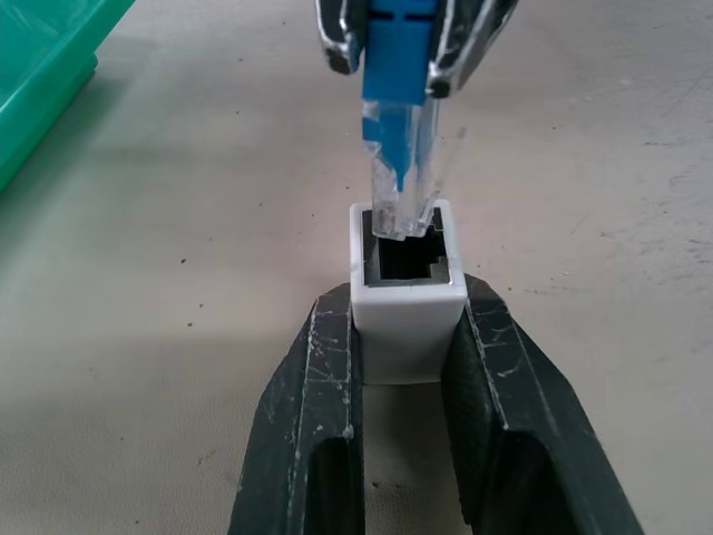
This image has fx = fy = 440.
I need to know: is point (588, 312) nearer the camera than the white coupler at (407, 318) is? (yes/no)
No.
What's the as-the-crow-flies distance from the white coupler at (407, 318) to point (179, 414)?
5.2 centimeters.
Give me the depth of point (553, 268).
10.6 centimeters.
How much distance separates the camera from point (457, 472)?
7.3 centimeters.
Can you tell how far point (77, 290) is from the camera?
10.8 centimeters.
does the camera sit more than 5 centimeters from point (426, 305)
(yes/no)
Yes.
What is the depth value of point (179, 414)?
9.0 centimeters.
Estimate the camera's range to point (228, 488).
8.2 centimeters.
